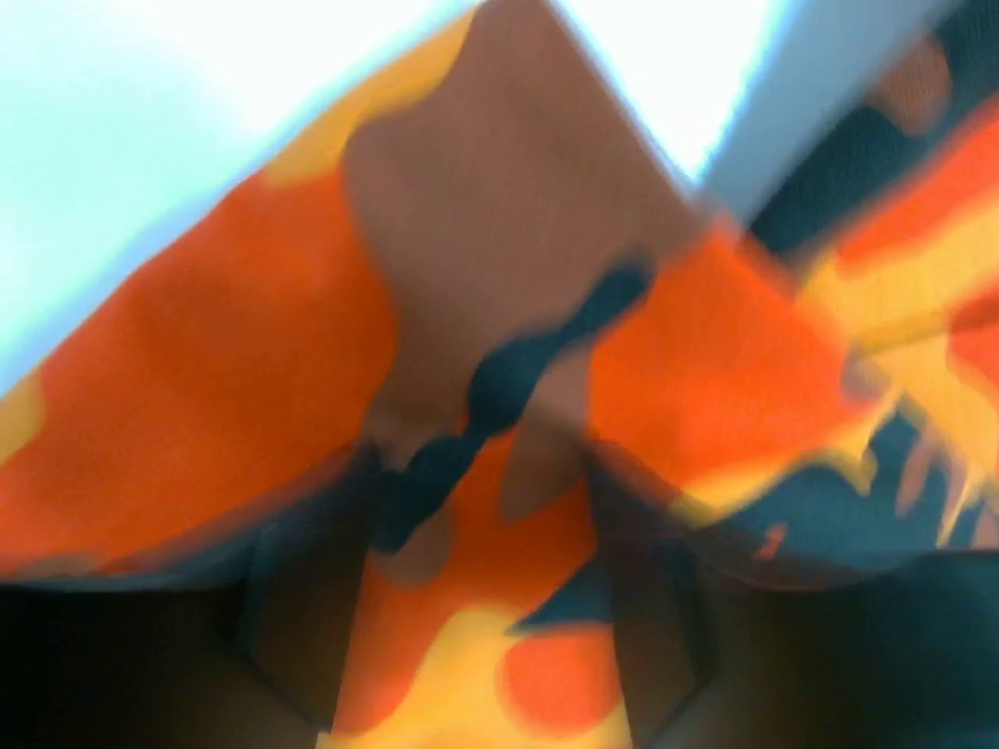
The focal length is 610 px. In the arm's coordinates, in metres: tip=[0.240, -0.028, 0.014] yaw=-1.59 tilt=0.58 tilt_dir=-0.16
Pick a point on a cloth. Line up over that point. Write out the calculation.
Cloth: at (465, 292)
Going straight down, the gripper lands at: (479, 448)
Gap right in the image ≈ -0.002 m
Gap up in the image ≈ 0.037 m
Image right, in the arm's axes = (cos(yaw), sin(yaw)) = (cos(-1.59), sin(-1.59)) = (-0.019, -1.000)
Image up, in the arm's axes = (-sin(yaw), cos(yaw)) = (1.000, -0.019)
Move = gap right × image right + gap up × image up = -0.002 × (-0.019, -1.000) + 0.037 × (1.000, -0.019) = (0.037, 0.001) m
Target = tip + move = (0.240, -0.028) + (0.037, 0.001) = (0.277, -0.027) m
Distance to move = √(0.037² + 0.001²) = 0.037 m
Lined up before the move (within 0.02 m)? 0.037 ≥ 0.02, so no
